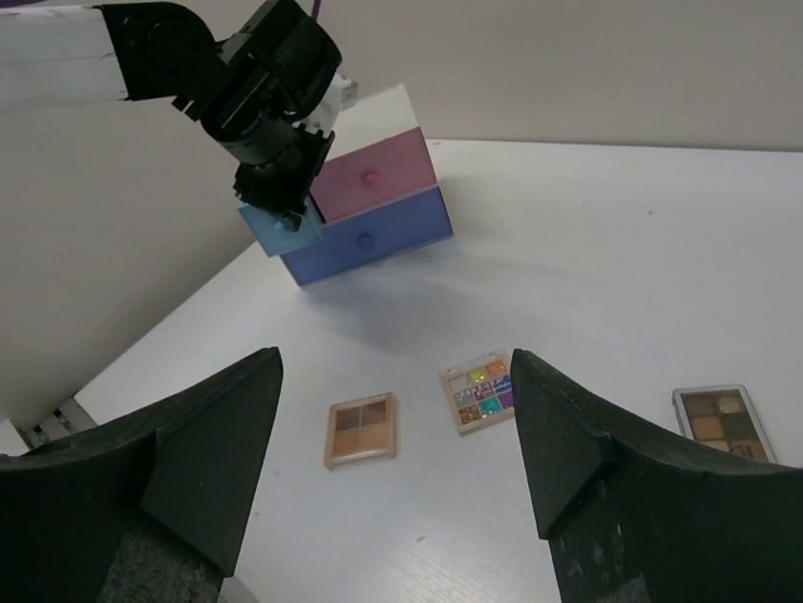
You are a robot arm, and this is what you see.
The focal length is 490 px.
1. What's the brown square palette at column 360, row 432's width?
6.8cm.
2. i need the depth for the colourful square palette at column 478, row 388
46.8cm.
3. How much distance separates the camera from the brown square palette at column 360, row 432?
46.9cm.
